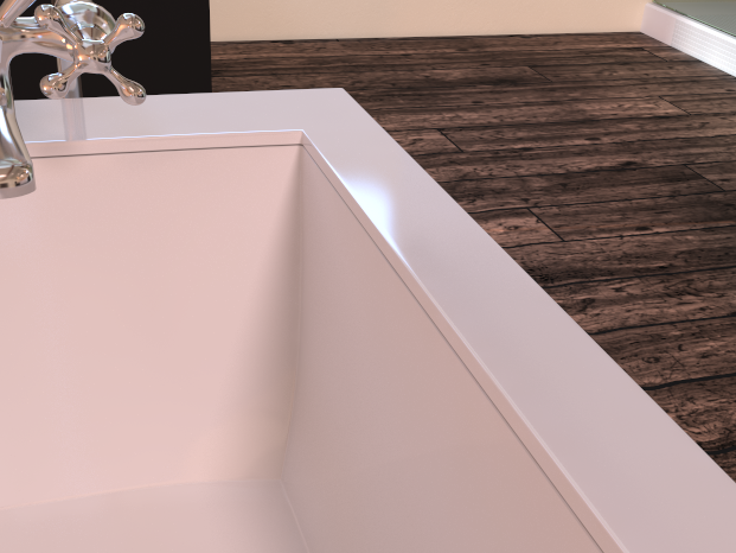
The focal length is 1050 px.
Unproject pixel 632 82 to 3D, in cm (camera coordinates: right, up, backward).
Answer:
(96, 70, -379)

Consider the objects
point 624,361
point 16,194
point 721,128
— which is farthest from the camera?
point 721,128

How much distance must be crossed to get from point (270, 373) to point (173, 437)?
0.13 meters

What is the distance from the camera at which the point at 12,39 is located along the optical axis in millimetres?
813

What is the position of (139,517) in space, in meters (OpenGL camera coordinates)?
(-0.24, -0.25, -1.10)

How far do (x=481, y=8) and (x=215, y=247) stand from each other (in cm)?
338

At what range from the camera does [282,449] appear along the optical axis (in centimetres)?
117

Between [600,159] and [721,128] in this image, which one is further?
[721,128]

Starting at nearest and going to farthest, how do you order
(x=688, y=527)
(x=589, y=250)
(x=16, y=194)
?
(x=688, y=527) → (x=16, y=194) → (x=589, y=250)

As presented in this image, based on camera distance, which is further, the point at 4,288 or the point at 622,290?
the point at 622,290

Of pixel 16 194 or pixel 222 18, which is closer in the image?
pixel 16 194

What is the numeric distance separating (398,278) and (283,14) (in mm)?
3357

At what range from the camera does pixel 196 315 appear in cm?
112

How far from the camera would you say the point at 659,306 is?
221 centimetres

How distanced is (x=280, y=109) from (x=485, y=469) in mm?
575

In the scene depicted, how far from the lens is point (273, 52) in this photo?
153 inches

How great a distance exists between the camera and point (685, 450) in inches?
24.2

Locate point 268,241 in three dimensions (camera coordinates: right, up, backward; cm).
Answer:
(-11, 4, -112)

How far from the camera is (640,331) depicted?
211 centimetres

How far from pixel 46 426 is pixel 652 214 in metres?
1.92

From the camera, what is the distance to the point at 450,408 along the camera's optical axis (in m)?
0.75

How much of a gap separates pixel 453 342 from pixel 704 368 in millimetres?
1398

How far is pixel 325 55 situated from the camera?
390cm
